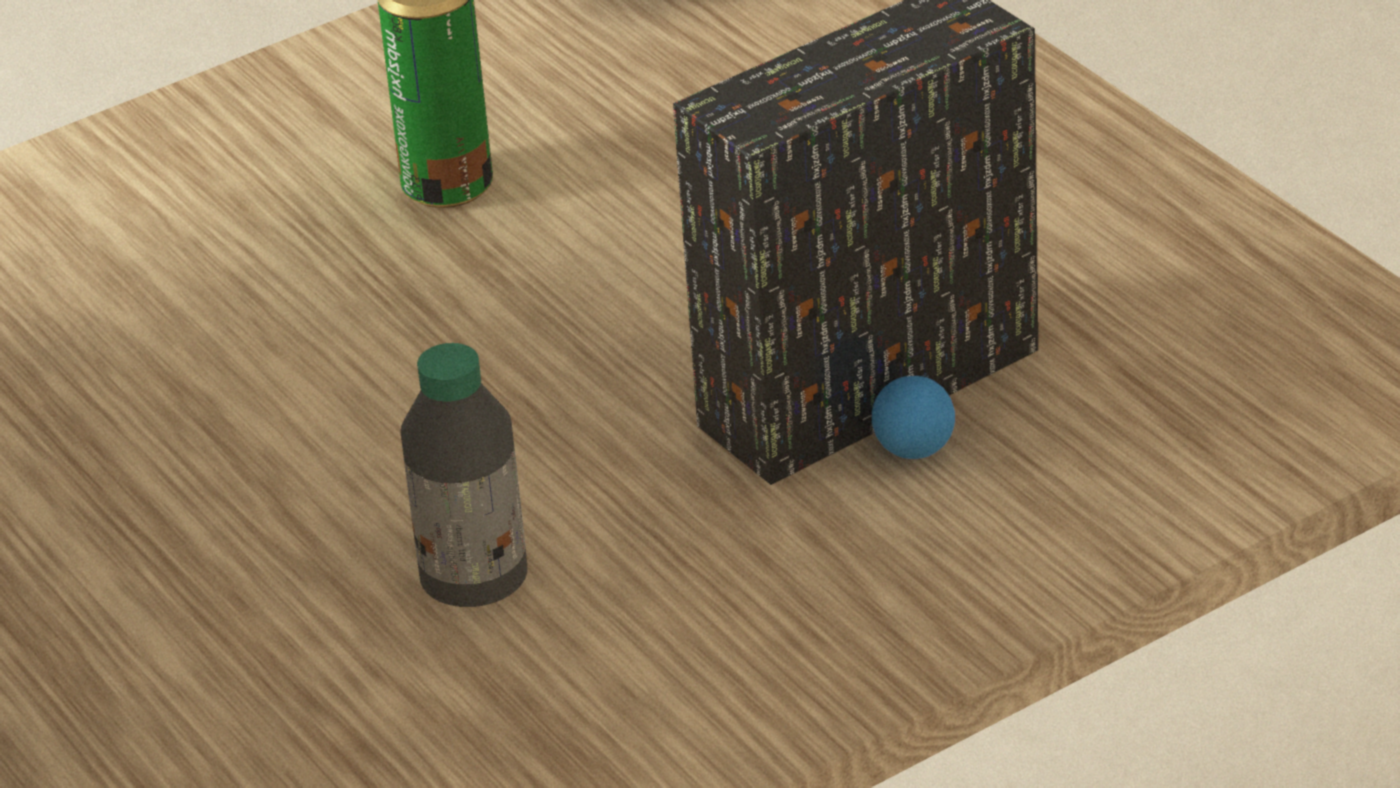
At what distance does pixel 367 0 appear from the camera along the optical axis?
12.685 ft

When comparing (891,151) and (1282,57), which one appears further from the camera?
(1282,57)

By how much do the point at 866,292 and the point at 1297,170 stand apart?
62.24 inches

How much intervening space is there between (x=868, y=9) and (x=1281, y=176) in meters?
1.191

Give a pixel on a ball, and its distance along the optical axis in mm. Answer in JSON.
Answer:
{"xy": [913, 417], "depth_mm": 2043}

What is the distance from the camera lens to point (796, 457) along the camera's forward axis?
206.1cm

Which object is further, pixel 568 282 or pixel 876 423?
pixel 568 282

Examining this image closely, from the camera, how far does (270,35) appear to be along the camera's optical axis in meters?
3.826

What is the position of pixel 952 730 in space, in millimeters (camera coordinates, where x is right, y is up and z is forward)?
(121, -162, 1932)

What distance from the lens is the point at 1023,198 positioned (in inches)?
81.57

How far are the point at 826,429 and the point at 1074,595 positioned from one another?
0.554ft

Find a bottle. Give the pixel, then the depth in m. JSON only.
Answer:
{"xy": [462, 483], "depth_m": 1.950}

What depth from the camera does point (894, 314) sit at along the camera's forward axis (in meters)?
2.054

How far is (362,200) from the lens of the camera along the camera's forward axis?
2290mm

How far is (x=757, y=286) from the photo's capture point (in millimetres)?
1985

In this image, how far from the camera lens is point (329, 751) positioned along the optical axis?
191.9 cm

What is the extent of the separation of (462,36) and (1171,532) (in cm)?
49.8

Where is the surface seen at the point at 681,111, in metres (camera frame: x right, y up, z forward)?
(-0.009, 0.139, 1.977)
